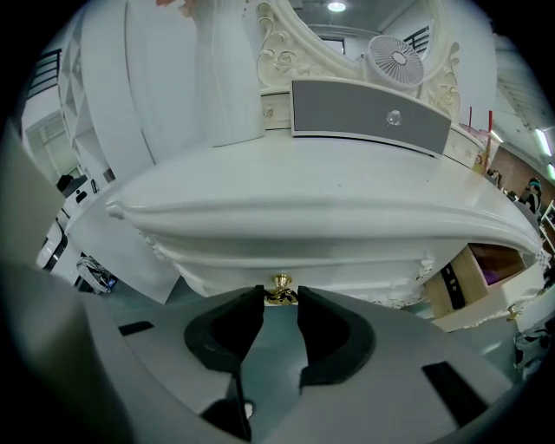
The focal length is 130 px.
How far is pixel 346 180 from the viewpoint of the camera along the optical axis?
61mm

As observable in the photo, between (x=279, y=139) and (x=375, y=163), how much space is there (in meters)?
0.116

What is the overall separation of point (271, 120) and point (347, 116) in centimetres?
19.0

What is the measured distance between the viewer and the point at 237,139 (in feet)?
0.524

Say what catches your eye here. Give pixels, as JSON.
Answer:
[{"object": "small box", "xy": [368, 112]}, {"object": "wood-sided box", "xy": [486, 264]}, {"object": "little gold knob", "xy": [279, 285]}, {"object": "dressing table", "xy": [329, 187]}]

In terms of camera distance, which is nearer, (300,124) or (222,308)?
(222,308)

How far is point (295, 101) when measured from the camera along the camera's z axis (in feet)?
0.384

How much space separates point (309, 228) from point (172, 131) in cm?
65.4

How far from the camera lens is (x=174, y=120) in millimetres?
344

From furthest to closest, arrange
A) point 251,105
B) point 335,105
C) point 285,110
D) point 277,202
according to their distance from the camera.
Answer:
1. point 285,110
2. point 251,105
3. point 335,105
4. point 277,202

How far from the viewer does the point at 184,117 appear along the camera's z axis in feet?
1.104

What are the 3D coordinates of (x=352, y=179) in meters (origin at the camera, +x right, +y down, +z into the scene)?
(0.038, -0.022, 0.061)

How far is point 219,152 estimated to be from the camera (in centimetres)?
14.0

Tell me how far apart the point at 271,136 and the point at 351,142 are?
107 mm

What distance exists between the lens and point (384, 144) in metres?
0.129

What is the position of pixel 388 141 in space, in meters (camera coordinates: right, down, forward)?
(0.143, -0.106, 0.125)

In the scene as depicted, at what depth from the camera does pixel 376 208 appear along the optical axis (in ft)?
0.160

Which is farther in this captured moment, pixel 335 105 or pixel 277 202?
pixel 335 105
